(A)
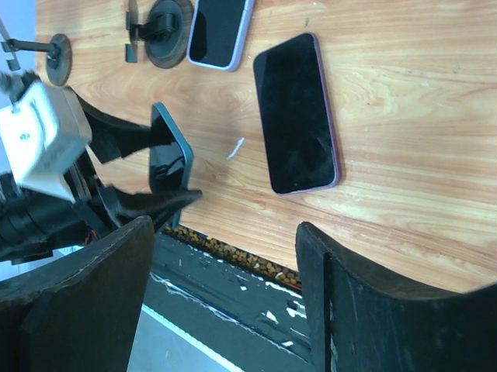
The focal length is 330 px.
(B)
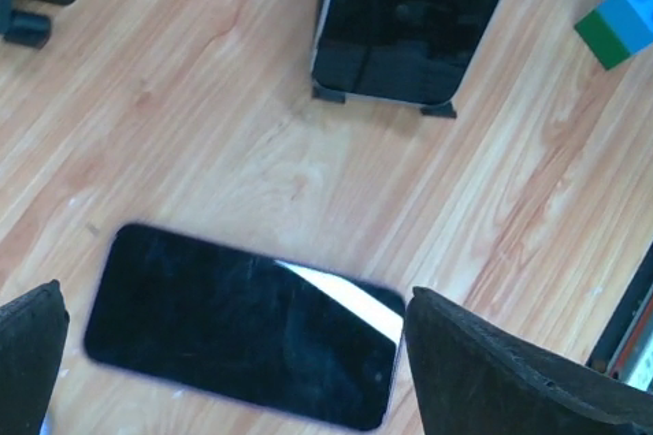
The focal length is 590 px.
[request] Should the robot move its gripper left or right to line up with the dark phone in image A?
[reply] left
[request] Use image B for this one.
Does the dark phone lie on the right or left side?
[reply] left
